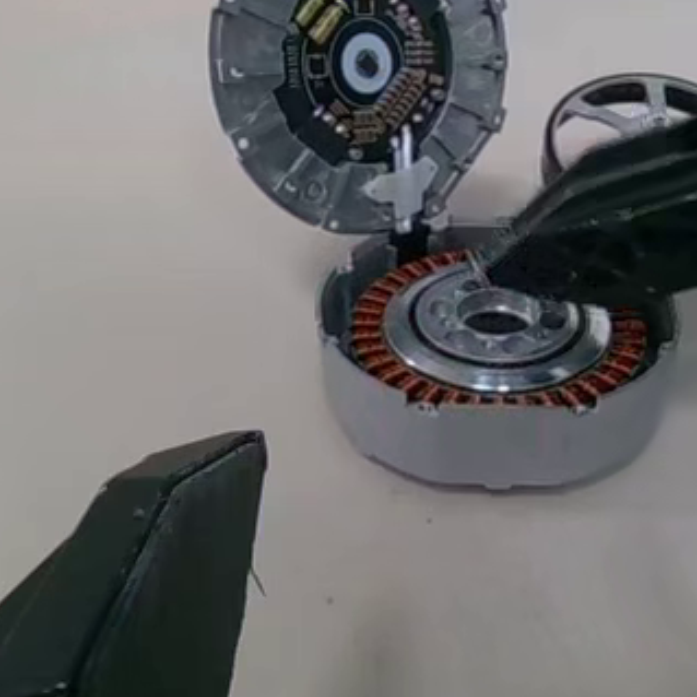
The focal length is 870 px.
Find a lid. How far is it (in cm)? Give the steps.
Pixel: (357, 31)
Endpoints: (210, 53), (505, 53)
Apparent size = 505 − 210 = 295 px
Physical size ≈ 7.0 cm
Depth = focal length × physical size ÷ apparent size = 870 × 7.0 ÷ 295 = 20.6 cm
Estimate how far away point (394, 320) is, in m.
0.191
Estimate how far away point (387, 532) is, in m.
0.181
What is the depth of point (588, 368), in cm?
18.1
